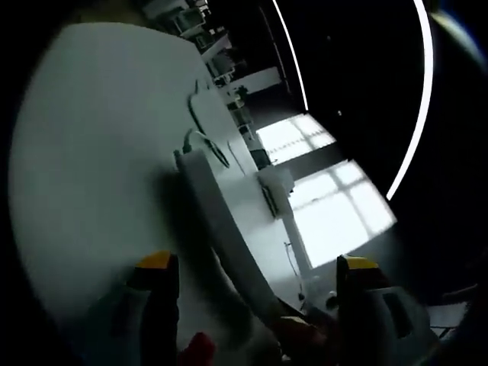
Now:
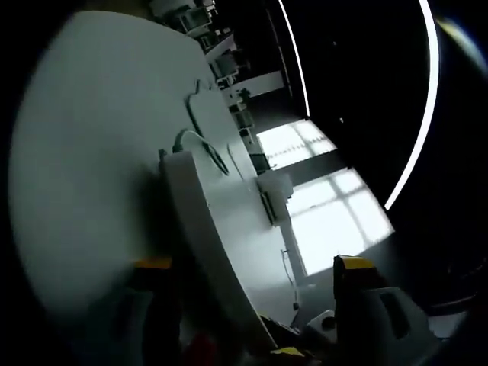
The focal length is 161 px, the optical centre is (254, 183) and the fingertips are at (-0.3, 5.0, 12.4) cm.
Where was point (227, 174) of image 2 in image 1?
[229, 168]
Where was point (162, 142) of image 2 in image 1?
[170, 141]
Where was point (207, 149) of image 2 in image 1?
[209, 145]
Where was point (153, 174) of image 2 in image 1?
[170, 174]
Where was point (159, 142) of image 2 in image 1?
[169, 142]
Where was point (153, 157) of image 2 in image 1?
[167, 157]
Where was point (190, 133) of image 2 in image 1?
[194, 132]
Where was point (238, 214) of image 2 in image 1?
[241, 209]
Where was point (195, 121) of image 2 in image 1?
[197, 120]
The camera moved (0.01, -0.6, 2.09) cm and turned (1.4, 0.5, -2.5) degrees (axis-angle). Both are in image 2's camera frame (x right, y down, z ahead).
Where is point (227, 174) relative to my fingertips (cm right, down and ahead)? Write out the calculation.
Same point in image 1: (229, 168)
Lens distortion: small
With the camera's turn undone = (229, 168) rotated by (-1.4, -0.5, 2.5) degrees = (228, 171)
Shift in y = 171 − 174 = -3 px, too small to triangulate
Depth by eye ≈ 37.6 cm
Right of the camera = (x − centre x) × depth / focal length = (227 − 254) × 37.6 / 161 = -6.3 cm
Down from the camera = (y − centre y) × depth / focal length = (174 − 183) × 37.6 / 161 = -2.1 cm
Offset = (right, down, depth) − fingertips = (-6.3, -2.1, 37.6) − (-0.3, 5.0, 12.4) = (-6.0, -7.1, 25.2) cm
Between the fingers? no
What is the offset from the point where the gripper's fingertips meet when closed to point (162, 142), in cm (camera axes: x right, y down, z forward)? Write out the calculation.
Same point in image 1: (170, 141)
Lens distortion: too large to triangulate
Depth by eye ≈ 16.2 cm
Right of the camera ≈ -10.9 cm
Down from the camera ≈ -4.8 cm
Offset = (right, down, depth) − fingertips = (-10.9, -4.8, 16.2) − (-0.3, 5.0, 12.4) = (-10.6, -9.8, 3.8) cm
Between the fingers? no
